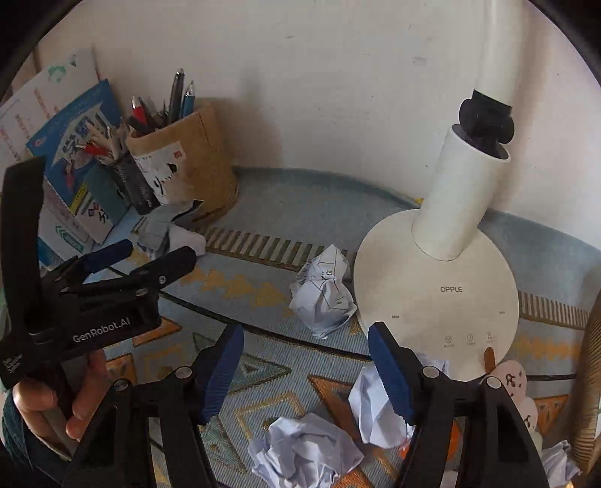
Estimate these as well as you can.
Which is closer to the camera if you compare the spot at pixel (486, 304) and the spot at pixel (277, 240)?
the spot at pixel (486, 304)
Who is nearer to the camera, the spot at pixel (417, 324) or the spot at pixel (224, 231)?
the spot at pixel (417, 324)
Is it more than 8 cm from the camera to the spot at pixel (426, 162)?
yes
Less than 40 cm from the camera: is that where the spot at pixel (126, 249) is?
yes
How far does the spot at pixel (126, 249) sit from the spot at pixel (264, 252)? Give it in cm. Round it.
15 cm
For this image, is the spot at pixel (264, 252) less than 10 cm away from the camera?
no
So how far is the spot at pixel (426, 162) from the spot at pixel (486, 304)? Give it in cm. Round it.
14 cm
